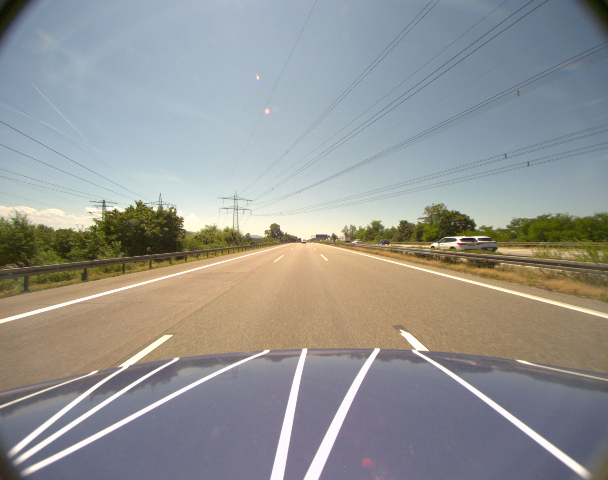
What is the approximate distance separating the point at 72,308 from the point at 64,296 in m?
1.97

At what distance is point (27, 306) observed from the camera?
19.5 ft

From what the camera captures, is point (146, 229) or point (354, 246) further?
point (354, 246)

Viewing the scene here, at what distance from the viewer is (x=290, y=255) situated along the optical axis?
22.8 meters

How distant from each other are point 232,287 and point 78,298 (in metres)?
4.60

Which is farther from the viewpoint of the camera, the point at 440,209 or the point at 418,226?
the point at 418,226

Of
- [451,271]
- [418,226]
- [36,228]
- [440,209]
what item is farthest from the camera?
[418,226]

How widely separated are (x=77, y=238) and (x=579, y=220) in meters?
44.5

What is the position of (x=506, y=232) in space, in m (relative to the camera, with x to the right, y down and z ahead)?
(31.21, -1.59, 33.08)

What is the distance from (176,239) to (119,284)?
14192 millimetres

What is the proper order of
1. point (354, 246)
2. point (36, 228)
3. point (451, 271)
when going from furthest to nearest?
point (354, 246)
point (36, 228)
point (451, 271)

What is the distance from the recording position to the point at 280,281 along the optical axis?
341 inches

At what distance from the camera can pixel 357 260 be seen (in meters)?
15.9

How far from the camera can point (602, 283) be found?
584 cm

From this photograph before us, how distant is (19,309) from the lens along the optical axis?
5.68 meters

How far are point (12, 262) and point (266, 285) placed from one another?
1250 cm

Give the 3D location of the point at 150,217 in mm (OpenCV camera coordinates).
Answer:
(-13802, -2247, 19052)

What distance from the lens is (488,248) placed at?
46.0ft

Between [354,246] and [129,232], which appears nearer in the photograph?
[129,232]

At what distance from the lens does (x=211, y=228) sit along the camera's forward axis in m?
43.4

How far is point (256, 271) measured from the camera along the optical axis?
38.1 ft

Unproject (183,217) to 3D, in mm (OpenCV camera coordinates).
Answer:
(-14530, -2976, 25394)

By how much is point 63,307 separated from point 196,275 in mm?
4812
